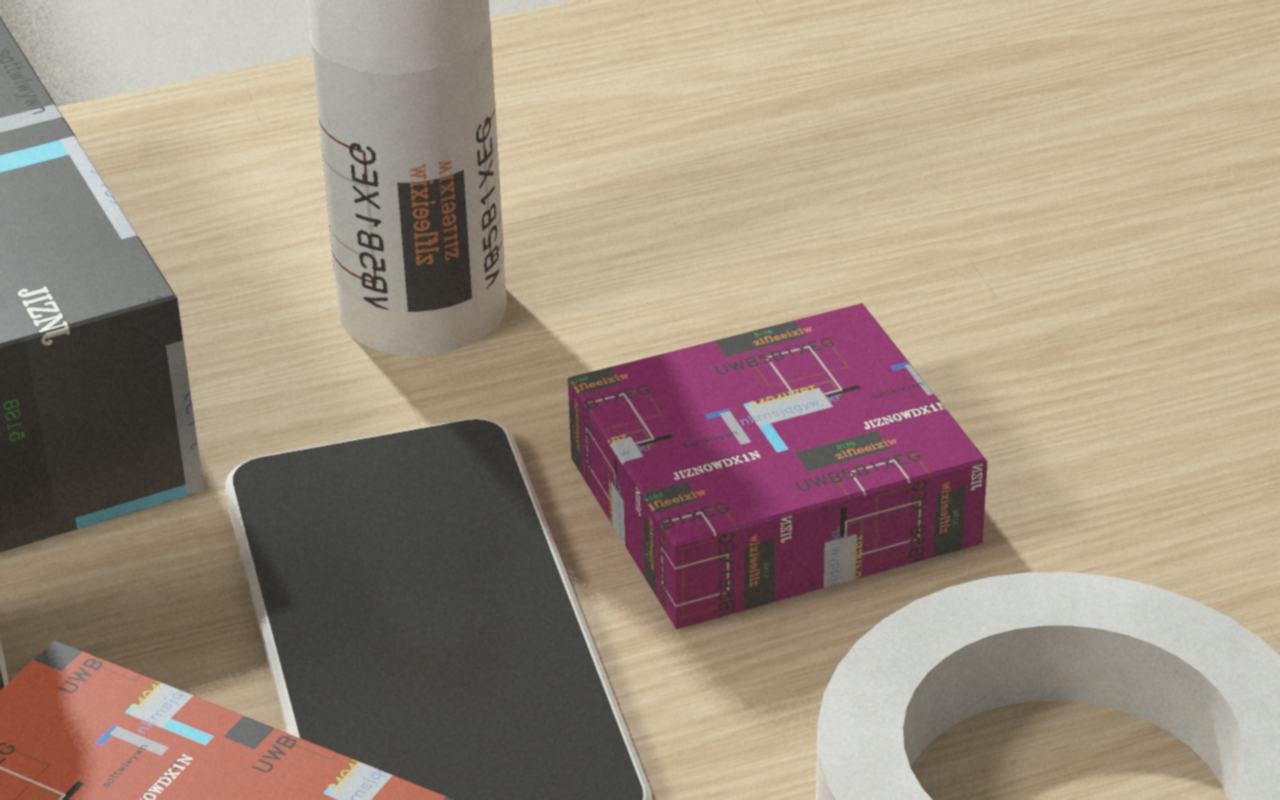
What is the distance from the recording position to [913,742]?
2.344 feet

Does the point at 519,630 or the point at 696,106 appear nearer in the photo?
the point at 519,630

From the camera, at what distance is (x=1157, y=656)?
2.347ft

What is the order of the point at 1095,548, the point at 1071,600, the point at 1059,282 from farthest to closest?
the point at 1059,282
the point at 1095,548
the point at 1071,600

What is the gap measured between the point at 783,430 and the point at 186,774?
20.6 cm

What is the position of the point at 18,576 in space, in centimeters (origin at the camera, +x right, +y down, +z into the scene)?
(-15.7, 4.5, 77.9)

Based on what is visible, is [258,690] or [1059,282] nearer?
[258,690]

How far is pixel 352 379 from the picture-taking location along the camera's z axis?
0.842 metres

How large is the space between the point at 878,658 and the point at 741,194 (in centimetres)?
23.4

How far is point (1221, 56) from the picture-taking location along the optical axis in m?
0.967

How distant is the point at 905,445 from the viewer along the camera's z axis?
2.522 ft

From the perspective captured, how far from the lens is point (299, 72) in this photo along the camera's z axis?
0.972 m

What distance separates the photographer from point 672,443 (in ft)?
2.531

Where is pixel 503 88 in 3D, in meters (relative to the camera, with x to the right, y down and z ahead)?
(-0.043, -0.097, 0.961)

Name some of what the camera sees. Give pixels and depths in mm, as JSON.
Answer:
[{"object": "box", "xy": [775, 463], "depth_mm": 764}]

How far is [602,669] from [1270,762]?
0.159 metres

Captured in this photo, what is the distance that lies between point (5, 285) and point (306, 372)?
0.102 m

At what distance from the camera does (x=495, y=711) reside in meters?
0.724
